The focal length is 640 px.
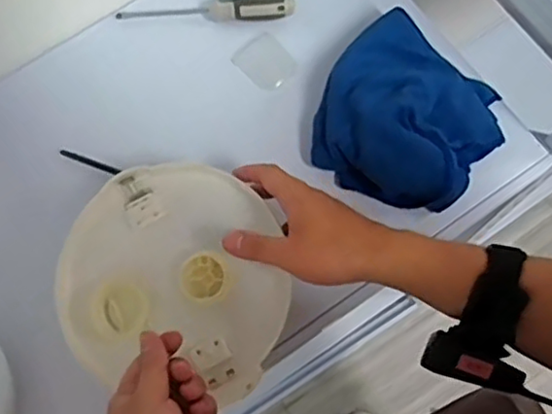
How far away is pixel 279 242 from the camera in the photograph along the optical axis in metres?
0.50

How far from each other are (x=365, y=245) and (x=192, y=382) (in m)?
0.17

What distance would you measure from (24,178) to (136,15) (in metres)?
0.23

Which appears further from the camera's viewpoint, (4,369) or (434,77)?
(434,77)

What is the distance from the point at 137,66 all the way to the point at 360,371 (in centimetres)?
96.2

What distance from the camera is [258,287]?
21.67 inches

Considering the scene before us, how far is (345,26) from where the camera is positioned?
2.246 ft

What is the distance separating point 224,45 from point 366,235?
297 millimetres

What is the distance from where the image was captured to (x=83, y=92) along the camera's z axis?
72.6 cm

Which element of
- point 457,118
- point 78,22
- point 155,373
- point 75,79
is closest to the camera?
point 155,373

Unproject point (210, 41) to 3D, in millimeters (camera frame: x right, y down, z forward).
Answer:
(-70, -177, 686)

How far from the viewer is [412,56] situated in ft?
2.07

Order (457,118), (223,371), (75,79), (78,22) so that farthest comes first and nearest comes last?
1. (78,22)
2. (75,79)
3. (457,118)
4. (223,371)

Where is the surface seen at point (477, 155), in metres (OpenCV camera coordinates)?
(0.190, -0.049, 0.607)

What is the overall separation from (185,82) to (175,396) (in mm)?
362

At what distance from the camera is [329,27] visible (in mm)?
683

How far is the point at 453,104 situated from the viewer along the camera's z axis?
2.036 ft

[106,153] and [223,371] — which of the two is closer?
[223,371]

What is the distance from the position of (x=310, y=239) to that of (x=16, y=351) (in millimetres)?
407

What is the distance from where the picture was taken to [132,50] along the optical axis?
0.72 meters

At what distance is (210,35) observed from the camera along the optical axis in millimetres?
684

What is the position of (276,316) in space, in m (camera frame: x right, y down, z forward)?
(0.000, 0.094, 0.548)

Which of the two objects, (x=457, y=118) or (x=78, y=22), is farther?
(x=78, y=22)
